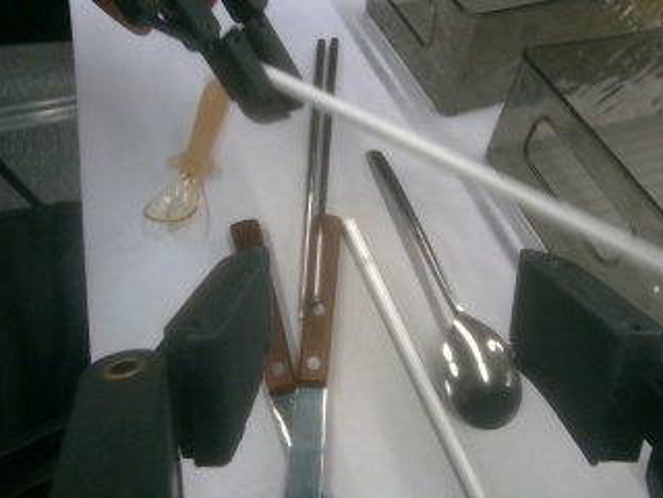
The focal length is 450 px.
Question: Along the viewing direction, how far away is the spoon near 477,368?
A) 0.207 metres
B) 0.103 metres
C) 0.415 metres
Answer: A) 0.207 metres

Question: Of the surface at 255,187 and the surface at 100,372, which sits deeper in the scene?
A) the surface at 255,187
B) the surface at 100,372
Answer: A) the surface at 255,187

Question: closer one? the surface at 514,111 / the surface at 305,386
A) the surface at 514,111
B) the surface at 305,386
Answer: B) the surface at 305,386

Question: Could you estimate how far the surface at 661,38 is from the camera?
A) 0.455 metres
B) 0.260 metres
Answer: B) 0.260 metres

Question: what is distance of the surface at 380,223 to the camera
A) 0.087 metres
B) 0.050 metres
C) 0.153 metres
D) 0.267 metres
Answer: D) 0.267 metres

